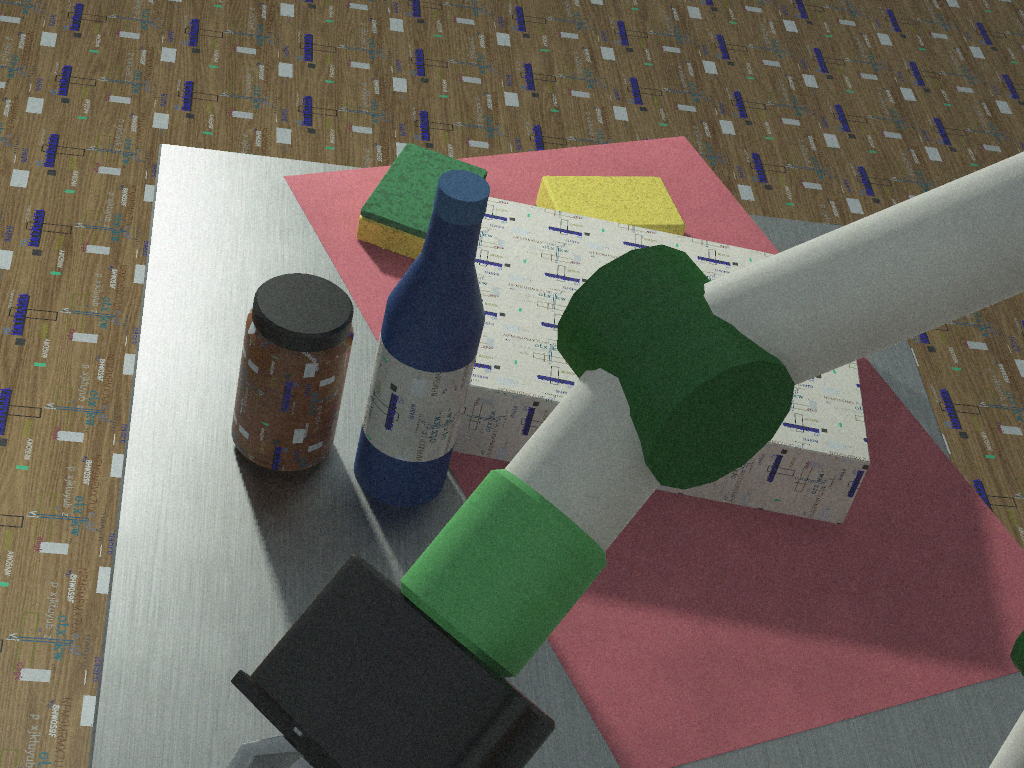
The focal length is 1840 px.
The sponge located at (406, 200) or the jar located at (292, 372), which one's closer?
jar
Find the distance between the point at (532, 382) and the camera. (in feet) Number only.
3.9
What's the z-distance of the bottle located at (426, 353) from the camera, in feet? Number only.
3.6
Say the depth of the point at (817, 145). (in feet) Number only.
11.0
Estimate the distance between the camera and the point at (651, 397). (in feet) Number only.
2.1
